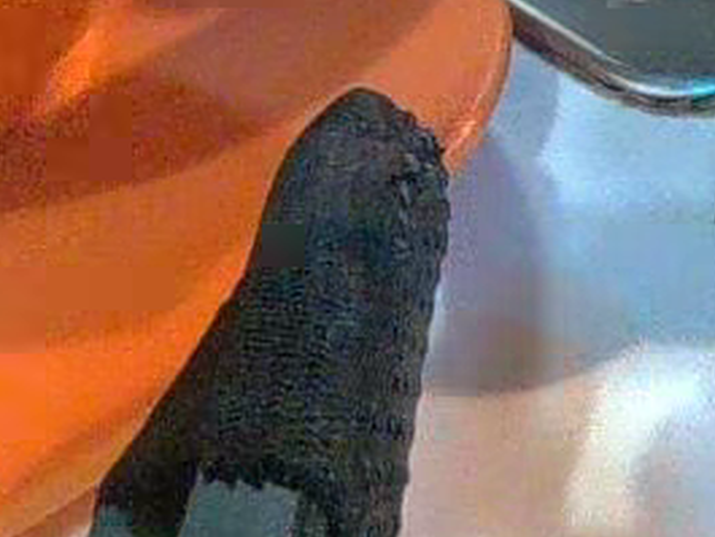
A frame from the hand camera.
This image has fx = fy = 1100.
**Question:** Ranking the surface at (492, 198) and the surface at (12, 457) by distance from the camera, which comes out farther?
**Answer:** I think the surface at (492, 198).

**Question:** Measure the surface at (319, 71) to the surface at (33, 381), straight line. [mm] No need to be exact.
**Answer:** Best guess: 71 mm.

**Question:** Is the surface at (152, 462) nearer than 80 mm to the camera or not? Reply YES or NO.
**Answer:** YES

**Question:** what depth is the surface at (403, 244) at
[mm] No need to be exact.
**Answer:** Approximately 86 mm.

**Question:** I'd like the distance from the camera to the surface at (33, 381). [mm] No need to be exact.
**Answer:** I'd say 137 mm.

